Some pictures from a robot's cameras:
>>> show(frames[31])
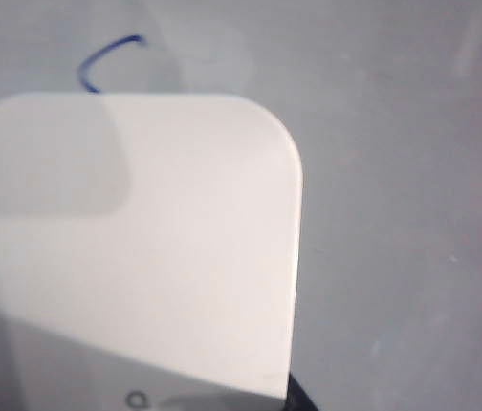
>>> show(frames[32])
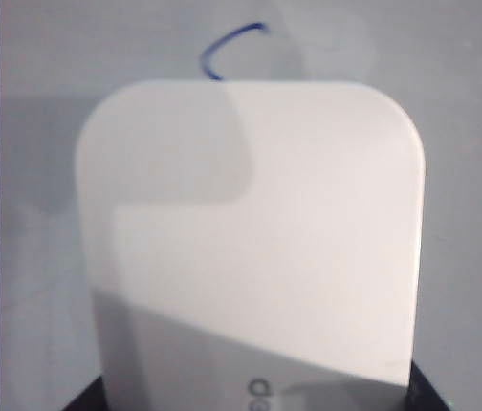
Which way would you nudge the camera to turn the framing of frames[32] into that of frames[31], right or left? Right.
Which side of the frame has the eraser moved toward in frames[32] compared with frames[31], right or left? Right.
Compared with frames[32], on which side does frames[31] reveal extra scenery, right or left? Right.
